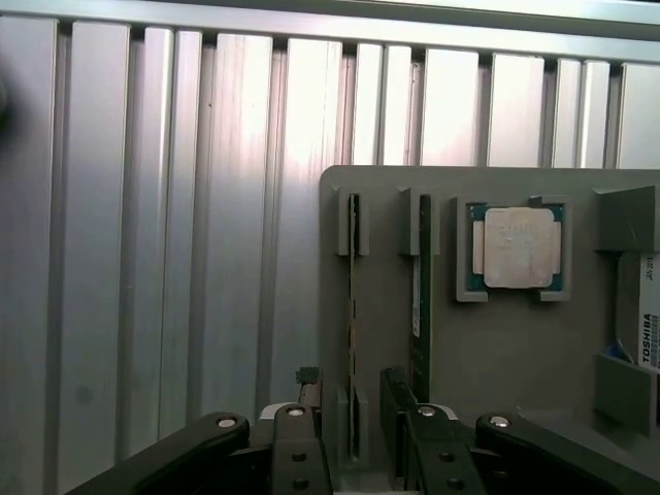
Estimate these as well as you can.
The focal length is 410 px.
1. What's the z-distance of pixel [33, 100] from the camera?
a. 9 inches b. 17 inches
a
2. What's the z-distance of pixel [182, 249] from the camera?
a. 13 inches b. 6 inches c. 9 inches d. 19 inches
c
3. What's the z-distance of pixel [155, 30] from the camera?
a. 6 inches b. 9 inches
b
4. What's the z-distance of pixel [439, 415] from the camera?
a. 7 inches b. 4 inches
b
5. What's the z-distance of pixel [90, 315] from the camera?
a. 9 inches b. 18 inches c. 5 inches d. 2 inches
a
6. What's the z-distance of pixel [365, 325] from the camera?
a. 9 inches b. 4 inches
a
